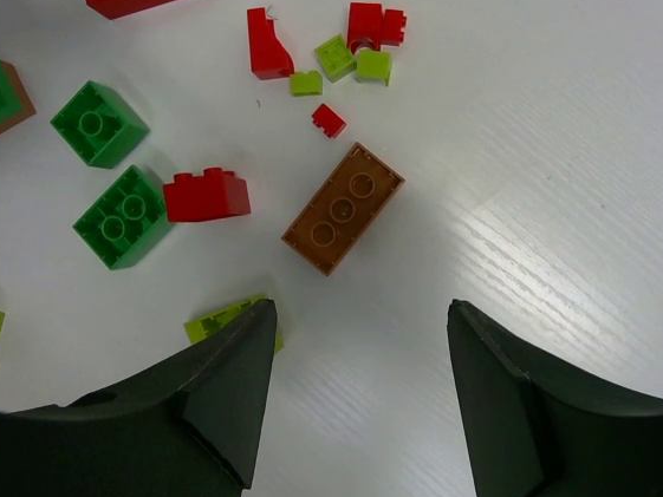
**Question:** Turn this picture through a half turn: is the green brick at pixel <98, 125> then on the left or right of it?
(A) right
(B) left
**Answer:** A

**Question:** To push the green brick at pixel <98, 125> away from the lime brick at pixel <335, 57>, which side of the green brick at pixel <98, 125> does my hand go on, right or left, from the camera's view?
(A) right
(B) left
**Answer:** A

